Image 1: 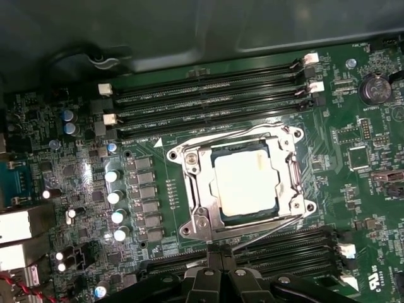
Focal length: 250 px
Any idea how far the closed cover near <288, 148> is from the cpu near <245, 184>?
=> The distance is about 1.6in.
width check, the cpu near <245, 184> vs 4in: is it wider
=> No
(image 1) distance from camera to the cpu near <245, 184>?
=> Close to 6.9in.
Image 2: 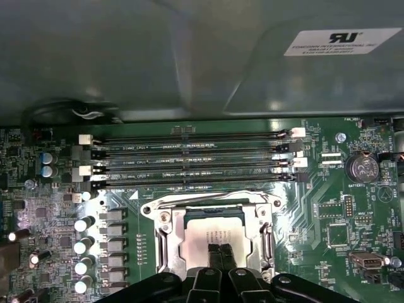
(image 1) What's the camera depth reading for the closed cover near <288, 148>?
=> That's 7.1in.
